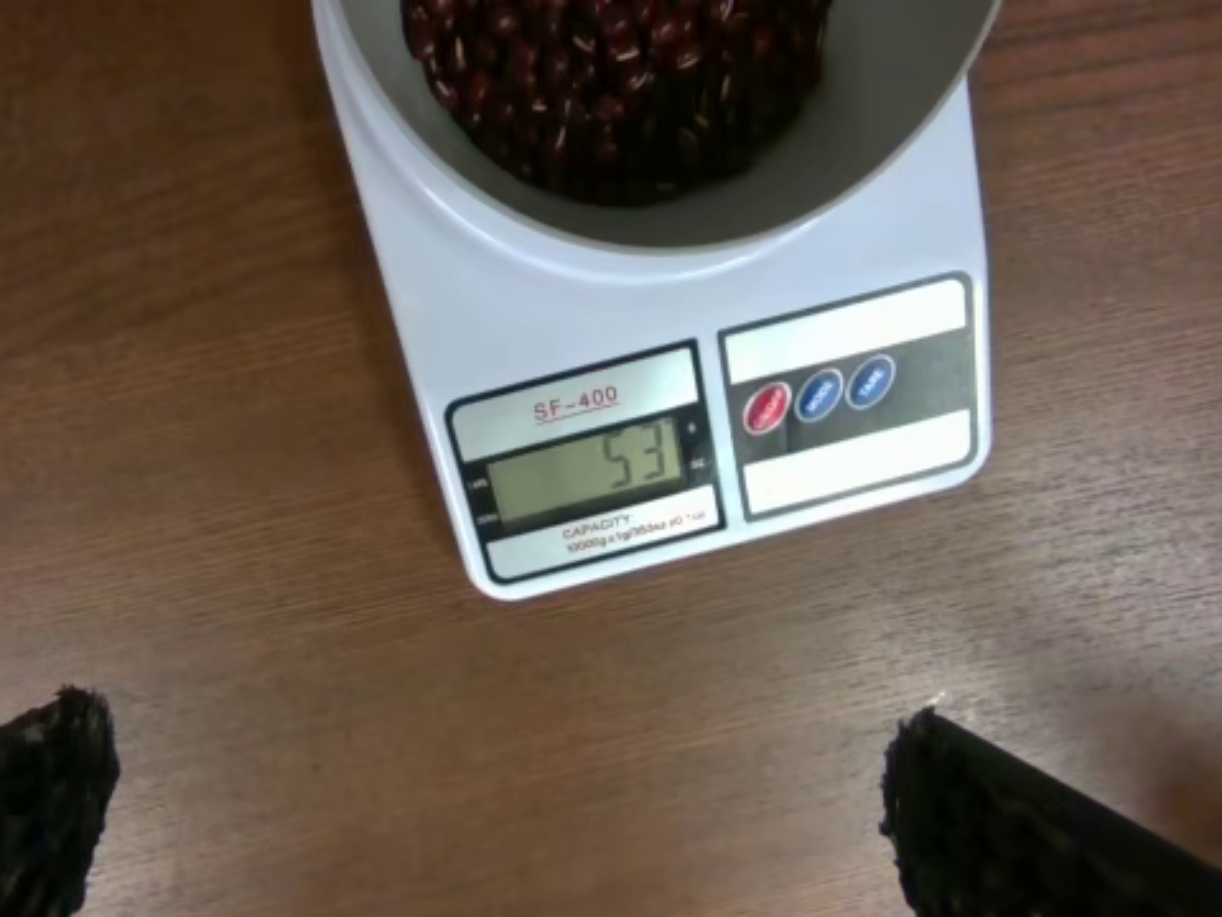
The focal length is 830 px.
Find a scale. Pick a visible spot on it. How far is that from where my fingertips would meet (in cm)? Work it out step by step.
Where the fingertips would meet: pixel (508, 752), depth ≈ 9.5 cm
Scale: pixel (698, 365), depth ≈ 21.7 cm
Ahead = object depth − fingertip depth = 21.7 − 9.5 = 12.2 cm
Right of the fingertips ≈ 4.9 cm
Down from the fingertips ≈ -5.8 cm
Distance = √(ahead² + right² + down²) = √(12.2² + 4.9² + (-5.8)²) = 14.4 cm
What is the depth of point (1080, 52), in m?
0.225
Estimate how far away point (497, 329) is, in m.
0.211
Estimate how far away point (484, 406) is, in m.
0.216
